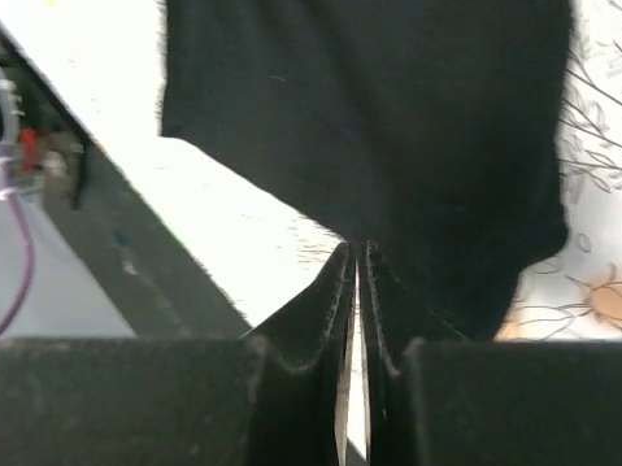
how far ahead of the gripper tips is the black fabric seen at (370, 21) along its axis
about 0.073 m

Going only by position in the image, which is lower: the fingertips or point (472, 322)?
point (472, 322)

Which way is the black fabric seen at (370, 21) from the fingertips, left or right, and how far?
0.004 m right

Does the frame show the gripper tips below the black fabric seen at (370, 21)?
yes

